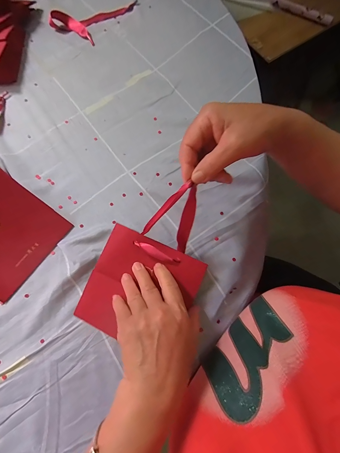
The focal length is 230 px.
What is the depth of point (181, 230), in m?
0.251
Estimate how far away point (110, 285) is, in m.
0.294
